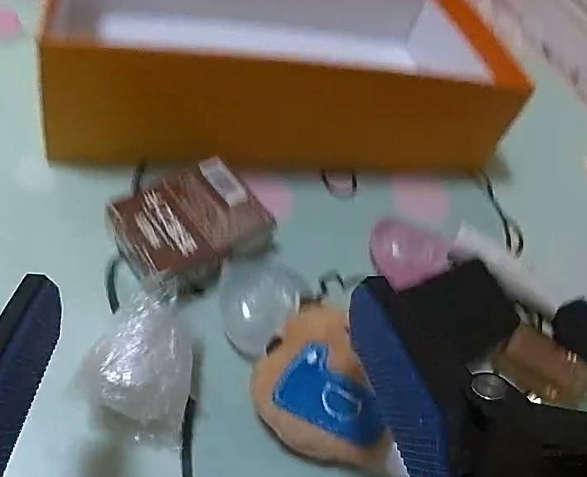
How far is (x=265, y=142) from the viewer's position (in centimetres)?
22.5

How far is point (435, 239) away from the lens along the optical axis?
233mm

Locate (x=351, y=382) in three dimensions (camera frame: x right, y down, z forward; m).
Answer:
(0.019, 0.046, 0.159)

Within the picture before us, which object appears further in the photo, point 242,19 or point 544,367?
point 242,19

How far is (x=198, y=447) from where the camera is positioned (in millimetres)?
162

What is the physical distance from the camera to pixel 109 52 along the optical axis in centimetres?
16.6

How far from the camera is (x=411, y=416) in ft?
0.292

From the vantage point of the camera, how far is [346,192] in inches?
9.93

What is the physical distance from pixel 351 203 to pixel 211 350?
0.344ft

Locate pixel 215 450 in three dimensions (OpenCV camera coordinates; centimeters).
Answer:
(-2.4, 7.3, 16.4)

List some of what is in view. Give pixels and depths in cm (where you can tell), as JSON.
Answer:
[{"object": "pink heart case", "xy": [409, 249], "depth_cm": 22.6}, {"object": "brown card box", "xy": [189, 227], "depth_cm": 18.7}, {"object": "crumpled clear wrapper", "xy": [138, 365]}, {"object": "clear ball", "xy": [259, 304]}, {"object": "bear plush", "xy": [314, 387], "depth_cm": 15.5}, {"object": "empty orange box", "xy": [271, 89], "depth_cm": 19.9}]

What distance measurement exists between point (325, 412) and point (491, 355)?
10.4 cm

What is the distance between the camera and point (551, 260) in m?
0.271

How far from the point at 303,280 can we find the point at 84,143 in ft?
0.355

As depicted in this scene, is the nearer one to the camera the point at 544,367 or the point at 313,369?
the point at 313,369

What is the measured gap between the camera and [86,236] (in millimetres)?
194

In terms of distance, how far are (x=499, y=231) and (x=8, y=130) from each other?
26.1cm

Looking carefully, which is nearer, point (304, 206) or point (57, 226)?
point (57, 226)
